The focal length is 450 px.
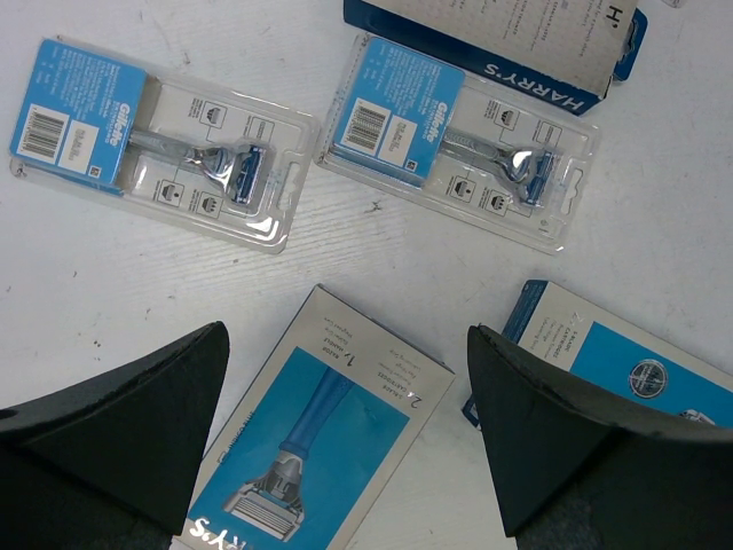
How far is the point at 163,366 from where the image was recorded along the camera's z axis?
103 millimetres

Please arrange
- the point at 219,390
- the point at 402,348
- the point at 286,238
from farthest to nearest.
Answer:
the point at 286,238 > the point at 402,348 > the point at 219,390

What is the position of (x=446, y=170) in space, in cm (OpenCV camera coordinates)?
(5.9, -7.9, 32.6)

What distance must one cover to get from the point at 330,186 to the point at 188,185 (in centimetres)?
9.9

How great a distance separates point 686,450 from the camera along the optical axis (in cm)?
4.8

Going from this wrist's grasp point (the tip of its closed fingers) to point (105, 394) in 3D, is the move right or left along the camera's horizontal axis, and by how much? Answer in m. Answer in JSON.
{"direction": "left", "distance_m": 0.044}

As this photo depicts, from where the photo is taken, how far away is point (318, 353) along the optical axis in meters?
0.292

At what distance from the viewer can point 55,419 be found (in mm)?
71

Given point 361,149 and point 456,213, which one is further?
point 456,213

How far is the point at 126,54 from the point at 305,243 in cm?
18.2

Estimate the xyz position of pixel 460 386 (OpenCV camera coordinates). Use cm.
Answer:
(7.2, 7.9, 33.3)

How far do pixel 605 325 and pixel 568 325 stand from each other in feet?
0.087

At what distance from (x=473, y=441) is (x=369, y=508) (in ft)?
0.305

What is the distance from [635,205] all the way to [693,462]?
1.141 feet

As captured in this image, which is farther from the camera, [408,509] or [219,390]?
[408,509]

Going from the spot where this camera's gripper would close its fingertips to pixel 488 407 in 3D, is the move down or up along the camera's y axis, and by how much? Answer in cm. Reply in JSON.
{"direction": "down", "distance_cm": 1.8}

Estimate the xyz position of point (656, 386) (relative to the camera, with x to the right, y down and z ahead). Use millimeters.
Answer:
(203, 74, 308)

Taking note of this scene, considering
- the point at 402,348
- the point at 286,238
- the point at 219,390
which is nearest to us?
the point at 219,390

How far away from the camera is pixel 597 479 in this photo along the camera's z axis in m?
0.067

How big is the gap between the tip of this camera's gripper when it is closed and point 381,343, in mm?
149

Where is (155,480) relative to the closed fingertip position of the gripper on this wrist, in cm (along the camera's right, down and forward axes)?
(-4.1, 2.7, -5.2)

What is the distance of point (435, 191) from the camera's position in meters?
0.327

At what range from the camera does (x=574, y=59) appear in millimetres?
300

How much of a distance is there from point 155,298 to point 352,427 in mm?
165

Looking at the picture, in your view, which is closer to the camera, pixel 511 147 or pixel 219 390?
pixel 219 390

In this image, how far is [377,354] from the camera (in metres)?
0.295

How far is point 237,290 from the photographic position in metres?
0.321
